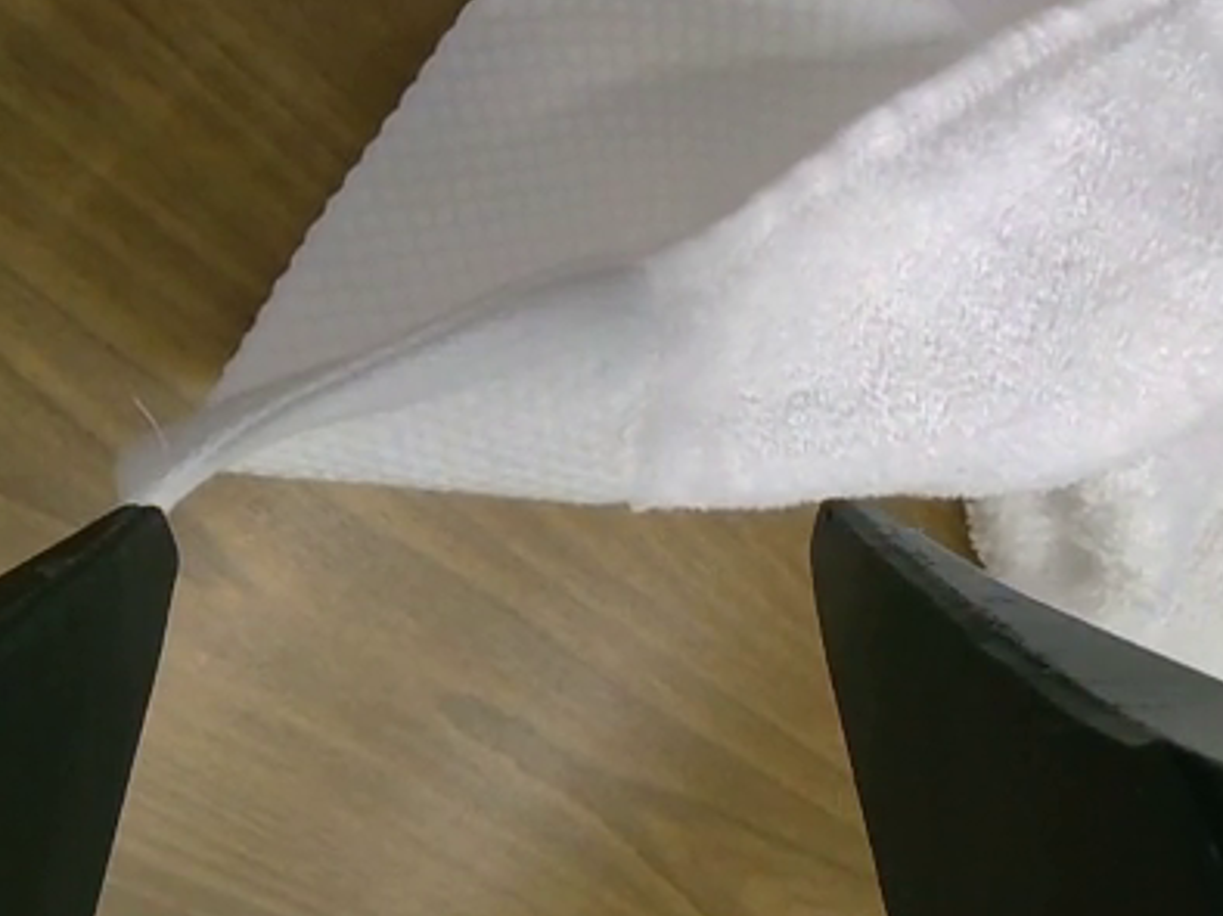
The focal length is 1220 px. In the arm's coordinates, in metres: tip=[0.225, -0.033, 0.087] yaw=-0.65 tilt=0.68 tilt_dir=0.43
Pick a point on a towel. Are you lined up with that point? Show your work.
Towel: pixel (970, 113)
Spot straight below the gripper: (414, 436)
Error right in the image ≈ 0.096 m
Error up in the image ≈ 0.042 m
Image right, in the arm's axes = (cos(yaw), sin(yaw)) = (cos(-0.65), sin(-0.65)) = (0.796, -0.605)
Image up, in the arm's axes = (-sin(yaw), cos(yaw)) = (0.605, 0.796)
Move = error right × image right + error up × image up = 0.096 × (0.796, -0.605) + 0.042 × (0.605, 0.796) = (0.102, -0.025) m
Goal = tip + move = (0.225, -0.033) + (0.102, -0.025) = (0.327, -0.058) m
Length of the move = √(0.102² + (-0.025)²) = 0.105 m
Lined up (within 0.02 m)? 0.105 ≥ 0.02, so no
